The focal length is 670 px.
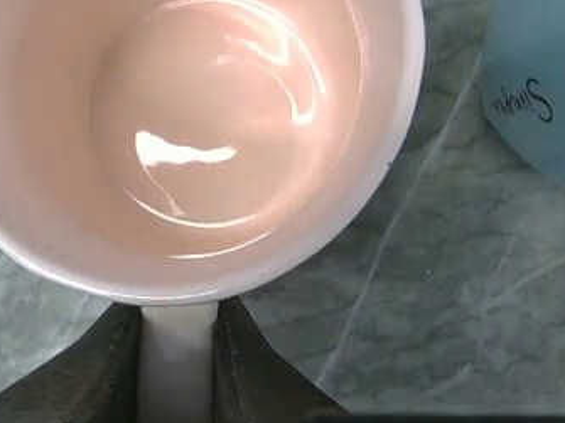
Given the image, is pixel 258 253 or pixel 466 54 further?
pixel 466 54

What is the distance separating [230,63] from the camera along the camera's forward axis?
0.176 meters

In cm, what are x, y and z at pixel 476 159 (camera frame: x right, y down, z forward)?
(5.7, -1.5, 20.4)

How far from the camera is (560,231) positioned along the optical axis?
0.207 metres

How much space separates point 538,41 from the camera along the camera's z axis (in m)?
0.142

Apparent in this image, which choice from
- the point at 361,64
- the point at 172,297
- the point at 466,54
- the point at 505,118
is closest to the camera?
the point at 172,297

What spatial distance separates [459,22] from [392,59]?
0.312 feet

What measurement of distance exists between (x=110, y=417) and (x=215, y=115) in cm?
10.8

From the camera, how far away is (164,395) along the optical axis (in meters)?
0.123

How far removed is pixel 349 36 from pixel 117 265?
0.066m

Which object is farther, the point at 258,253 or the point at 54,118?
the point at 54,118

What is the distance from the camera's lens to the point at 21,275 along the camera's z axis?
0.197m

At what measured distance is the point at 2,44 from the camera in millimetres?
127

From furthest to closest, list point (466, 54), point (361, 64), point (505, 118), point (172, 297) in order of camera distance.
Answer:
point (466, 54) > point (505, 118) > point (361, 64) > point (172, 297)

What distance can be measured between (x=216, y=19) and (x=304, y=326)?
0.305 feet

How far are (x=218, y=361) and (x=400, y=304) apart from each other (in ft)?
0.360

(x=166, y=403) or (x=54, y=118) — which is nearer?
(x=166, y=403)

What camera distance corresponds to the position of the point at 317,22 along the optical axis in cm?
15.2

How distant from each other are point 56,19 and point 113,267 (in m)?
0.063

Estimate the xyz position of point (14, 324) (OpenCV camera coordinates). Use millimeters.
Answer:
(-83, 35, 197)

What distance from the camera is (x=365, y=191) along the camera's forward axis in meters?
0.113

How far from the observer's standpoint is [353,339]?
0.670 ft

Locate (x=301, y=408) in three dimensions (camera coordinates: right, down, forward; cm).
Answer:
(0.2, 2.4, 8.2)
